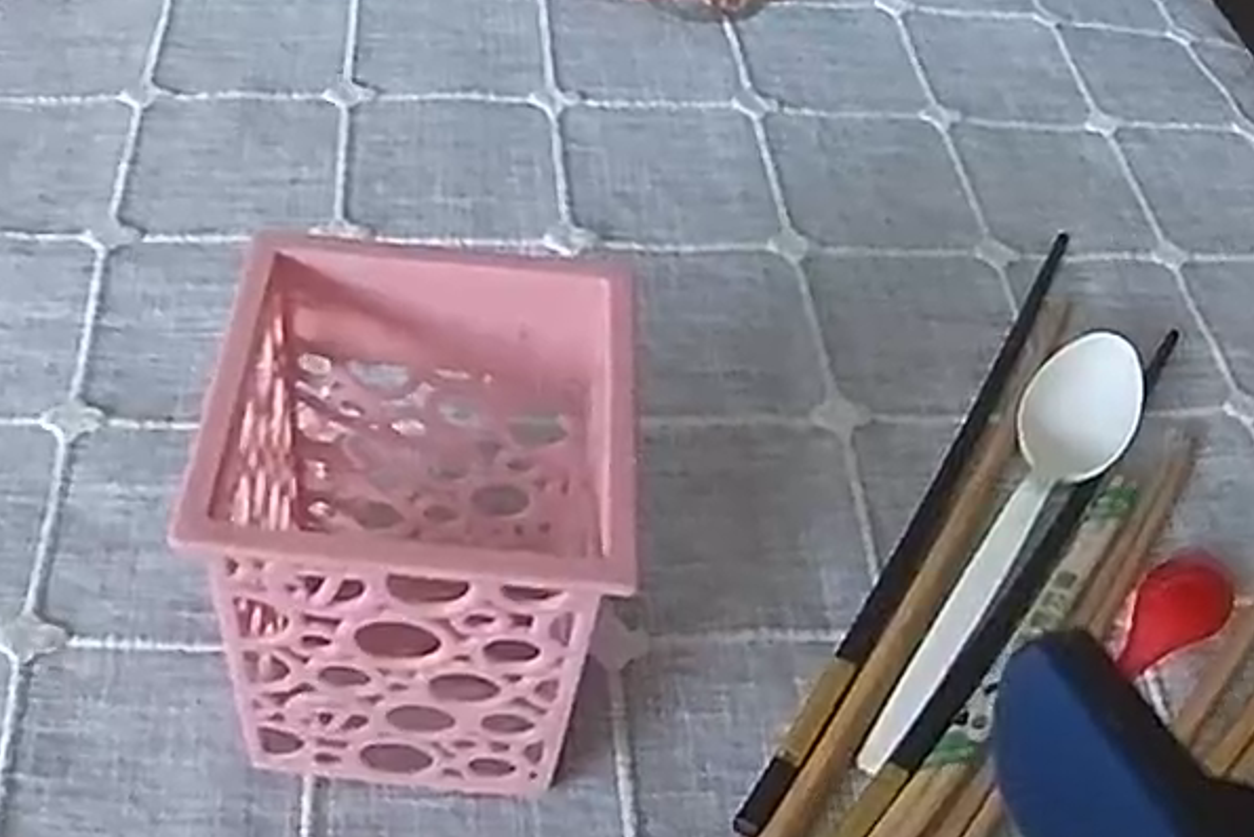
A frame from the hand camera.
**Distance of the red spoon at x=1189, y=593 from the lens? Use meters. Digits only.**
0.297

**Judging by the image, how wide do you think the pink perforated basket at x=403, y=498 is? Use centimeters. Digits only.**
7.5

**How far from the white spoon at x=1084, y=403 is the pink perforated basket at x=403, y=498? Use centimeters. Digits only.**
19.7

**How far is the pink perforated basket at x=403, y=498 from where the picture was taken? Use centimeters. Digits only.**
30.1

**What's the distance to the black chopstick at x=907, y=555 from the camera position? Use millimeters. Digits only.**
312

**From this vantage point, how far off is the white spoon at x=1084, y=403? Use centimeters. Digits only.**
33.9

